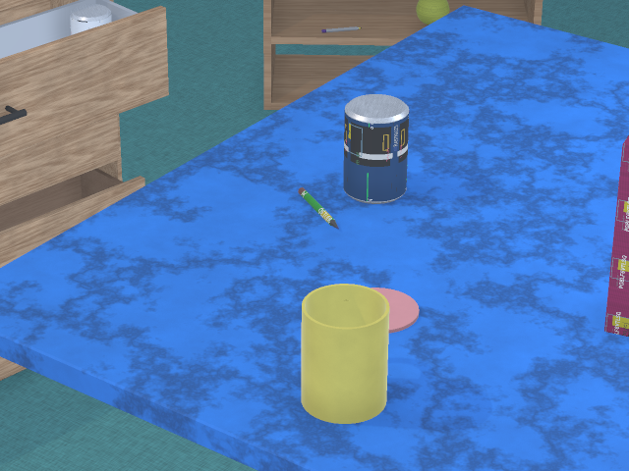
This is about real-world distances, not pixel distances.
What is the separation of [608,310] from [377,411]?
0.285 meters

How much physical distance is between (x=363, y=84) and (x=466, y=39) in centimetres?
21.4

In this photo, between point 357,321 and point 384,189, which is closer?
point 357,321

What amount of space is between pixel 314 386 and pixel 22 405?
1.419 m

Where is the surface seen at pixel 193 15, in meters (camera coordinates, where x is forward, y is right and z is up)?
(4.580, -0.301, 0.546)

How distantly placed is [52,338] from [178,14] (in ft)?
9.115

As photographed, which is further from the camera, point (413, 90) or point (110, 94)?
point (110, 94)

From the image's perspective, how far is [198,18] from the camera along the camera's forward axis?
14.971 feet

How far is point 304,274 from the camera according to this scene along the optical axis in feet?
6.572

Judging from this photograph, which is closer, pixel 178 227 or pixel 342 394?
pixel 342 394

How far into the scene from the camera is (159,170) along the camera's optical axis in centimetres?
383.5

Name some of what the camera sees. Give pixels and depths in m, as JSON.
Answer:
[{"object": "mug", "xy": [344, 354], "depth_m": 1.718}, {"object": "can", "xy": [375, 148], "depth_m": 2.108}]

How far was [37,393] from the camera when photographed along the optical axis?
10.185 ft

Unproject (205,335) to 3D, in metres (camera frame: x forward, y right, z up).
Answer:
(1.893, -0.111, -0.102)

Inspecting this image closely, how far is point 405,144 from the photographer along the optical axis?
2128 millimetres

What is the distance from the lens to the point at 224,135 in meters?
3.980

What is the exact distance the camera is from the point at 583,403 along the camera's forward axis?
1.788 m

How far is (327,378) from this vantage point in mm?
1734
